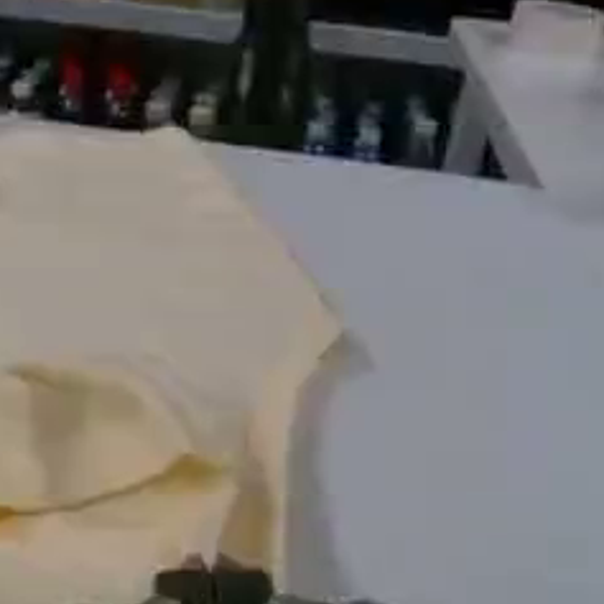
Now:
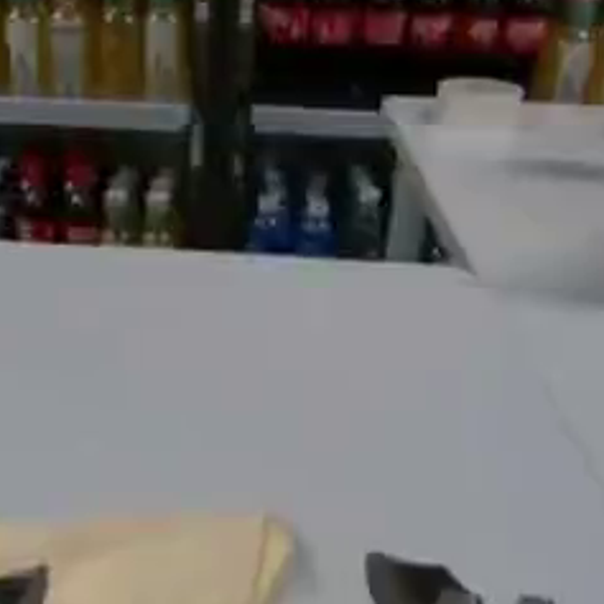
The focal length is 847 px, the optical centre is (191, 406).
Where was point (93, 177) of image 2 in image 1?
[134, 87]
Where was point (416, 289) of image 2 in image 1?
[478, 203]
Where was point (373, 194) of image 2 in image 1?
[429, 127]
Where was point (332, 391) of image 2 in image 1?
[384, 298]
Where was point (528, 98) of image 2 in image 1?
out of view
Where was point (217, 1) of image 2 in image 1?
out of view
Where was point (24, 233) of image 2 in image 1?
hidden
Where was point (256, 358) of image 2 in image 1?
[302, 257]
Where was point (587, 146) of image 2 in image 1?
out of view
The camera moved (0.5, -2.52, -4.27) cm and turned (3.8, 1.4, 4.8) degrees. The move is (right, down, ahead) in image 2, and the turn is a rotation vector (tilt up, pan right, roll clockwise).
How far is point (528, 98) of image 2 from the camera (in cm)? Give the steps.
Match in image 1: out of view, so can't triangulate
Estimated depth ≈ 130.5 cm
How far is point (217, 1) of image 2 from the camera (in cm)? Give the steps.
Match in image 1: out of view, so can't triangulate
Estimated depth ≈ 114.2 cm
